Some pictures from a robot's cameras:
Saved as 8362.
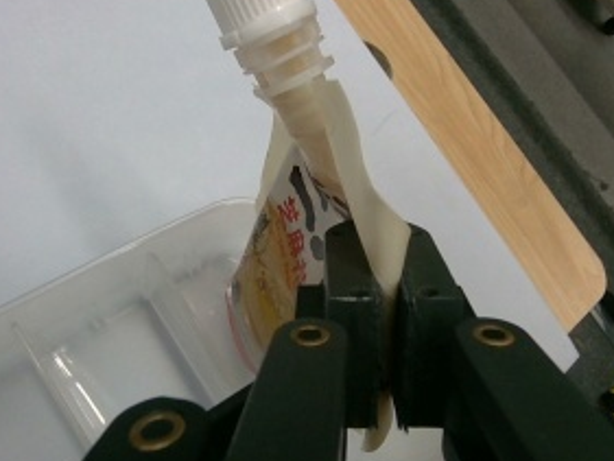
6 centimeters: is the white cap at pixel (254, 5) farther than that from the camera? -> Yep
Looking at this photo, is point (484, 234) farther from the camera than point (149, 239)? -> Yep
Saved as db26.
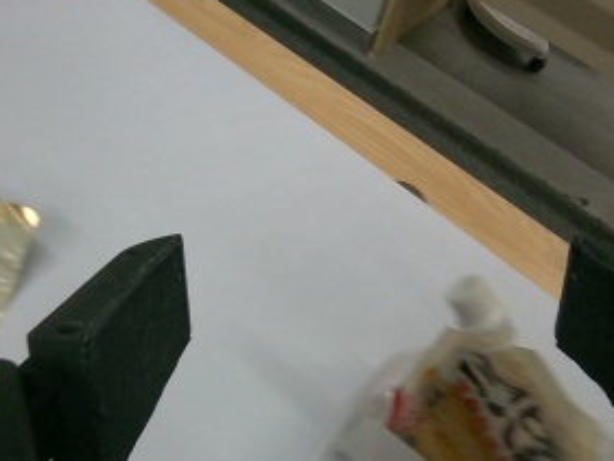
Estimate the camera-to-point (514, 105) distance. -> Roughly 158 centimeters.
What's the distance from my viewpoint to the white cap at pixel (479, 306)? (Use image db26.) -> 18 centimeters, roughly.
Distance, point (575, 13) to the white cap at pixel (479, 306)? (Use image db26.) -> 128 centimeters
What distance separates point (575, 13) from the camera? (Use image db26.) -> Close to 115 centimeters.
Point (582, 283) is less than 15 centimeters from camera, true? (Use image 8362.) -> Nope
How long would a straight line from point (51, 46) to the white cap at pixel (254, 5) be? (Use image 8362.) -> Straight line: 24 centimeters.
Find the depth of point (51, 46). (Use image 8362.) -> 27 centimeters, roughly.
